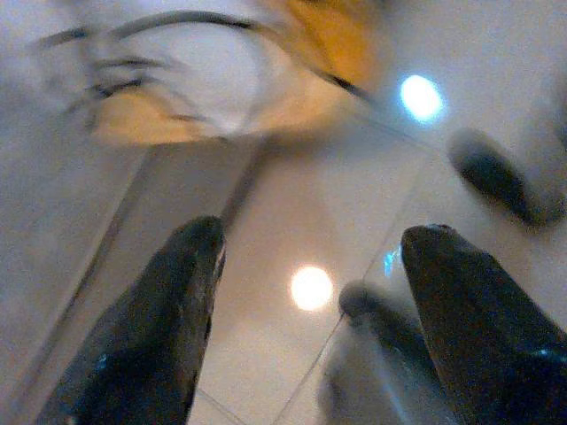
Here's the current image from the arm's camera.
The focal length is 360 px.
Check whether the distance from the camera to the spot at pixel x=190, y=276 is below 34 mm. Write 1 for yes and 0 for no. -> 0
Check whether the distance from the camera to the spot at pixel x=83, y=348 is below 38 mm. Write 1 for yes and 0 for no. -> 0
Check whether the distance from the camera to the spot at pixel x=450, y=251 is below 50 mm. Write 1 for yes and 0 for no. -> 0
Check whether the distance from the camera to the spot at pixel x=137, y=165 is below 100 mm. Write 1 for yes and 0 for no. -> 0
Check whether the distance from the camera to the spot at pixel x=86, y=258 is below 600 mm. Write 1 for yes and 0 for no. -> 1
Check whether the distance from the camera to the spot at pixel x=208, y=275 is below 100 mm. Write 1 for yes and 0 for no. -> 1
